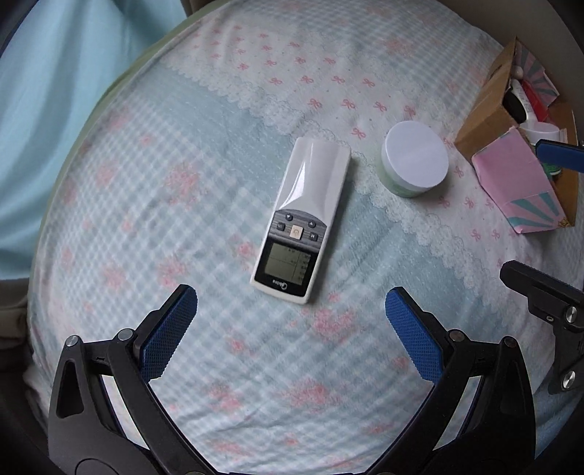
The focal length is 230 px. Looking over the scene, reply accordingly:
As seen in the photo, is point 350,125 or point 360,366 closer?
point 360,366

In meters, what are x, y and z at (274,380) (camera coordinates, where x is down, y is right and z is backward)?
(0.167, -0.019, -0.197)

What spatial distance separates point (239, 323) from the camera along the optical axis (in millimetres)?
209

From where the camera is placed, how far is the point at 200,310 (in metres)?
0.214

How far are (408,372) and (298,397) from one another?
12.5cm

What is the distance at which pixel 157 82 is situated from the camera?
0.262m

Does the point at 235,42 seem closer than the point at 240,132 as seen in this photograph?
No

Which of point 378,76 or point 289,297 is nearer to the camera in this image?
point 289,297

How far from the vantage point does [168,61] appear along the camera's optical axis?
264 mm

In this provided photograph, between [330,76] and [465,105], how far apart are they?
0.200m

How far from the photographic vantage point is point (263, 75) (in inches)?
9.66

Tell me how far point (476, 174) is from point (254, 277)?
28.6 centimetres

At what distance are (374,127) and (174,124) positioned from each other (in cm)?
25.1

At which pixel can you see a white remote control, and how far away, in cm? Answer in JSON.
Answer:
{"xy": [303, 223], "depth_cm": 20.4}

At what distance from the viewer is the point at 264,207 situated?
22.4cm

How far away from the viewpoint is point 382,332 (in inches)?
7.70

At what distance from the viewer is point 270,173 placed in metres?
0.228

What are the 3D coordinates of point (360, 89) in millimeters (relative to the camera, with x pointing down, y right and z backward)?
(-162, 83, -230)
